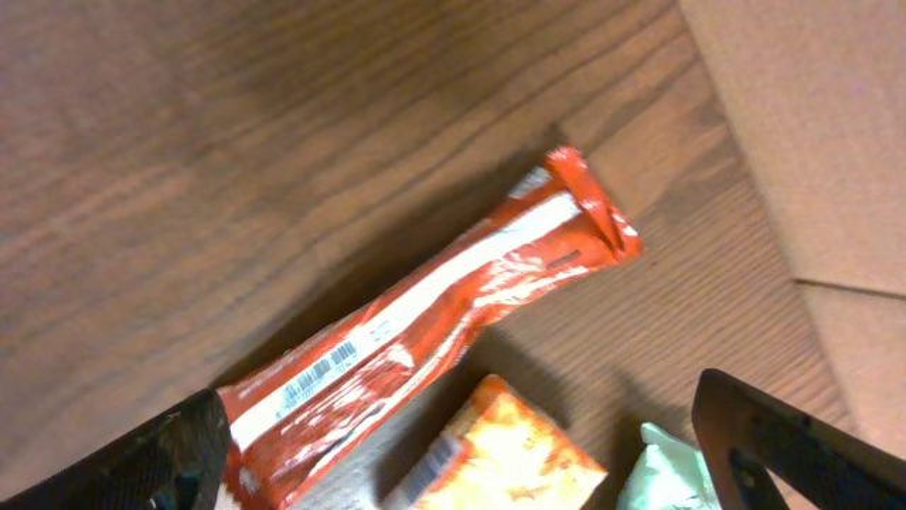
Which of the pale teal packet at pixel <668, 483> or the snack packet at pixel <501, 462> is nearest the gripper's fingertips?
(1) the pale teal packet (2) the snack packet
-> 2
